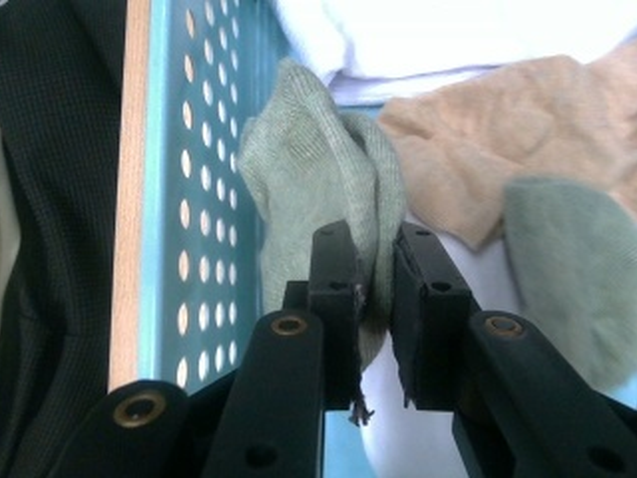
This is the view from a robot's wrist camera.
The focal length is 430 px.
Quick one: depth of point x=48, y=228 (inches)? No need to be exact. Point x=48, y=228 sits about 8 in away.
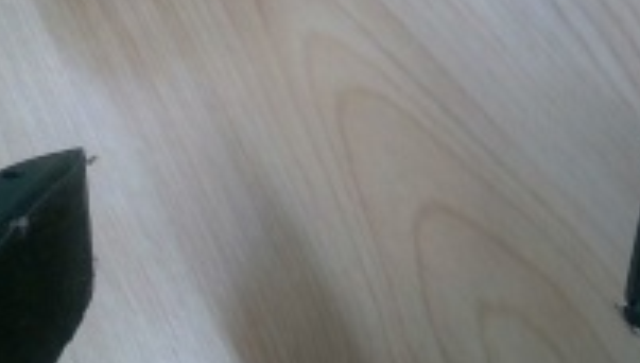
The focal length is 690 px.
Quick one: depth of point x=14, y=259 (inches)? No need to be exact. Point x=14, y=259 sits about 3 in away.
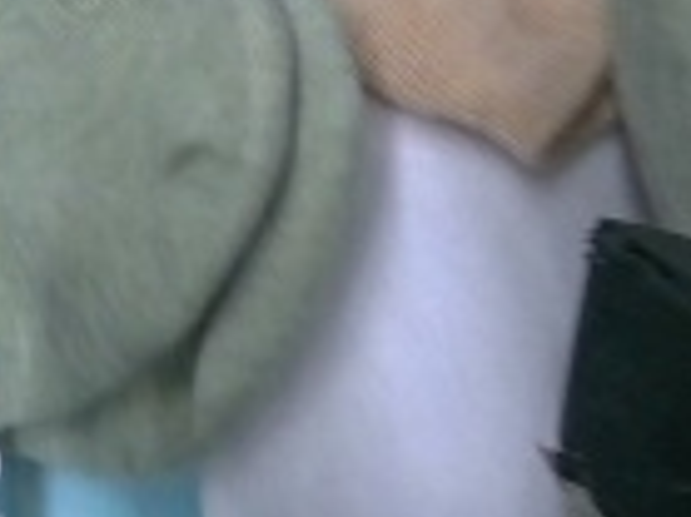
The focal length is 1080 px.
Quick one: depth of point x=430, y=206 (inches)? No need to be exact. Point x=430, y=206 sits about 6 in away.
